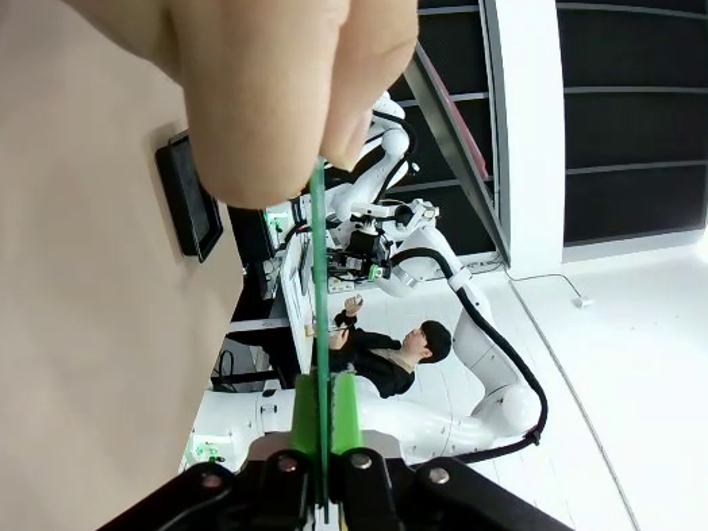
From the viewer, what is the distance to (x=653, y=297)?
13.769ft

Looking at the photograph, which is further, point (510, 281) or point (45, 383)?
point (510, 281)

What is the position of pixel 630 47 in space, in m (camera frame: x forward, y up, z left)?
(4.022, 2.162, -2.784)

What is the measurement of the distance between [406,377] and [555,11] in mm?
3486

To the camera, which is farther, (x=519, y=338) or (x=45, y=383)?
(x=519, y=338)

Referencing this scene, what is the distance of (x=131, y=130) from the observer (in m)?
0.561

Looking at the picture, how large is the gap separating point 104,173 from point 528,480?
3.088m

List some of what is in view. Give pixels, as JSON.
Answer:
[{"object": "PCB", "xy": [319, 289]}]

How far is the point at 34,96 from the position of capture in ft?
1.171

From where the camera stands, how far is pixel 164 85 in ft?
2.216

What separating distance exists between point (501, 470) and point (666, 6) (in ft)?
15.239

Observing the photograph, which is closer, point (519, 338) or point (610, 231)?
point (519, 338)

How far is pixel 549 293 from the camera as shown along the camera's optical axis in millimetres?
4593

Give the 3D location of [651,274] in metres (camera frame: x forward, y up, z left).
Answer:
(4.532, -0.093, -3.158)

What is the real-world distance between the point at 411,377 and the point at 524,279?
9.078ft

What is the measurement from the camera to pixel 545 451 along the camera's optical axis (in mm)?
2973

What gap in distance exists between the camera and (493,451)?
880 millimetres

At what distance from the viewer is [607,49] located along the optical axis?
4.038m
